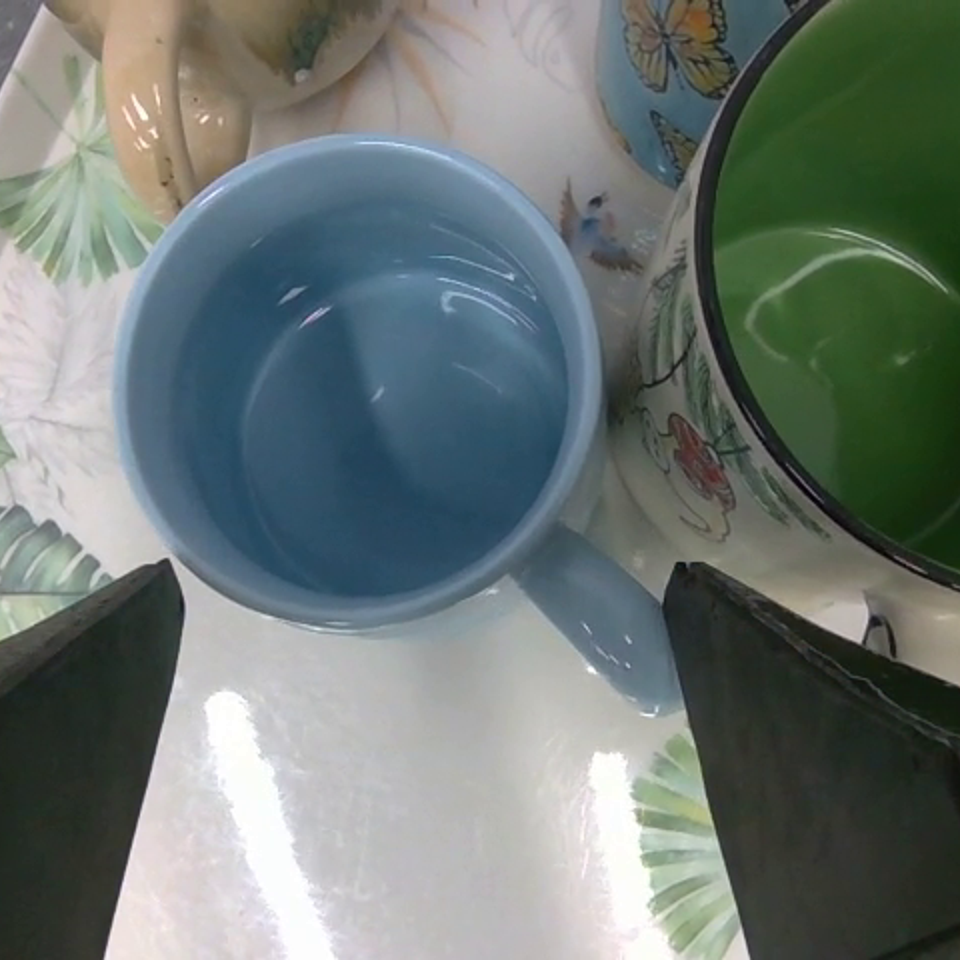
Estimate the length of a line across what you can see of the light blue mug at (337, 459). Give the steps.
Physical span ≈ 8.3 cm
Edges: (141, 503), (600, 400)
Span in pixels = √((600 - 141)² + (503 - 400)²) = 470 px
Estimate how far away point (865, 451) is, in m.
0.218
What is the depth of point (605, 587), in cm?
16.5
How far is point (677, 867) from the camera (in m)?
0.220
